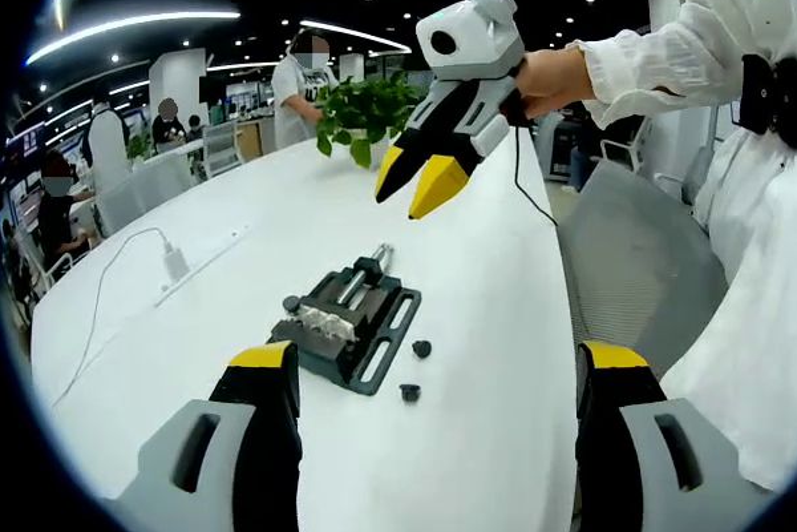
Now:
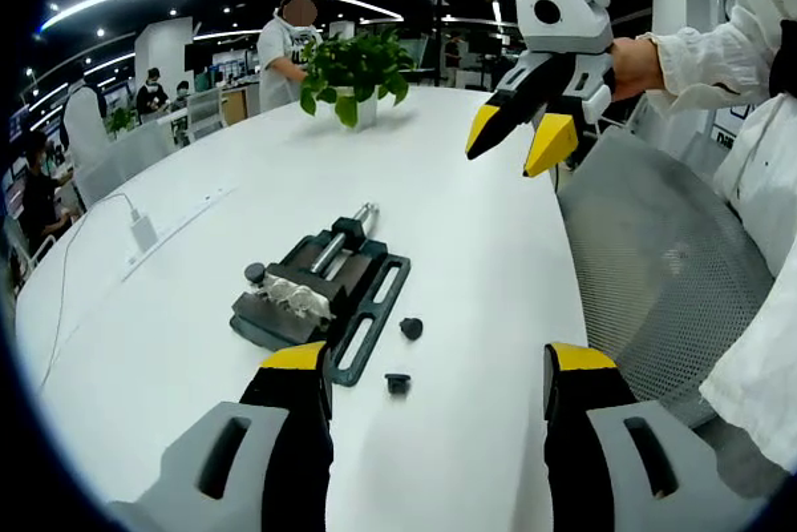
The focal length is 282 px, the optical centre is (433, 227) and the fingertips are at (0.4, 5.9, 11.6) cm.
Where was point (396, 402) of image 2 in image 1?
[409, 408]
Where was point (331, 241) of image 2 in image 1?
[353, 277]
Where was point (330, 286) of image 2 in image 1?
[354, 315]
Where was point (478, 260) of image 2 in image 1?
[480, 291]
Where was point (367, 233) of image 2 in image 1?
[384, 270]
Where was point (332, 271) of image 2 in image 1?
[355, 303]
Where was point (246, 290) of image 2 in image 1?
[283, 318]
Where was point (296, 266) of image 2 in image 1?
[324, 298]
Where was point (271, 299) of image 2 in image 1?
[305, 325]
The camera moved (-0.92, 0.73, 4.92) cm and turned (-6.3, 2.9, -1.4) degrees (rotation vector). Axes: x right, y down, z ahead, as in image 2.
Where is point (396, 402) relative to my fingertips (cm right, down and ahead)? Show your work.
Match in image 1: (409, 408)
Lens distortion: too large to triangulate
Depth by eye ≈ 17.2 cm
Right of the camera ≈ -2.7 cm
Down from the camera ≈ 12.5 cm
From the fingertips = (right, down, depth) - fingertips = (-2.7, 12.5, 17.2) - (0.4, 5.9, 11.6) = (-3.1, 6.6, 5.6) cm
Between the fingers? no
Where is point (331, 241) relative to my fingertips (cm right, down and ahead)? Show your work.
Match in image 1: (353, 277)
Lens distortion: small
With the camera's turn undone = (353, 277) rotated by (6.3, -2.9, 1.4) degrees = (338, 244)
Shift in x = 338 - 331 = 7 px, too small to triangulate
Depth by eye ≈ 26.9 cm
Right of the camera ≈ -10.2 cm
Down from the camera ≈ 1.4 cm
From the fingertips = (right, down, depth) - fingertips = (-10.2, 1.4, 26.9) - (0.4, 5.9, 11.6) = (-10.6, -4.5, 15.3) cm
Between the fingers? no
